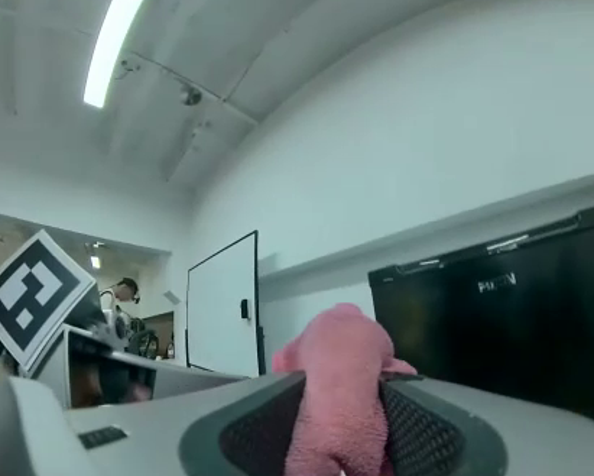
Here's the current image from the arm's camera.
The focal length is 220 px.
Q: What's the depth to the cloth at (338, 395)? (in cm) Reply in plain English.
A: Looks like 8.3 cm.
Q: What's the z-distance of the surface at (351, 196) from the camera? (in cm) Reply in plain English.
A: 106.5 cm from the camera.
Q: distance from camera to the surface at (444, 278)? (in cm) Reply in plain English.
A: 26.1 cm or so.
